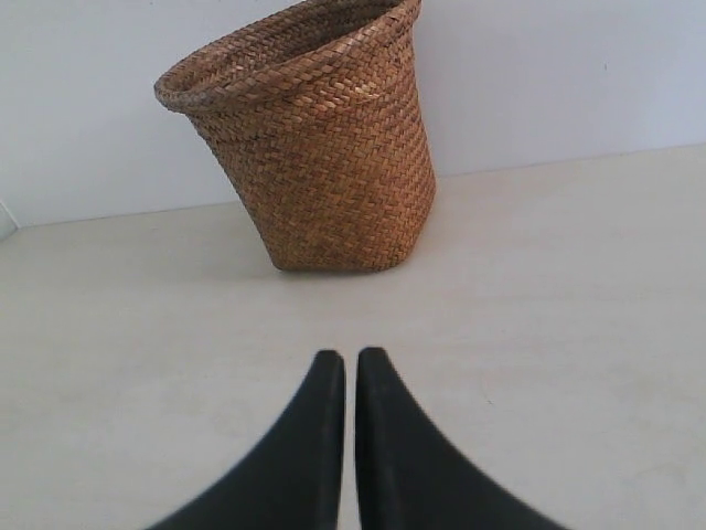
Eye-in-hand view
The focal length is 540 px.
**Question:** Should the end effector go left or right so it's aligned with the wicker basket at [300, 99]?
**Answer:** Left, that's it.

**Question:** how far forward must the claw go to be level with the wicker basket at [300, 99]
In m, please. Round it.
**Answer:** Roughly 0.34 m ahead of the tips.

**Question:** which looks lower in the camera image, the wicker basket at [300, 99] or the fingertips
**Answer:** In the camera image, the fingertips appear lower than the wicker basket at [300, 99].

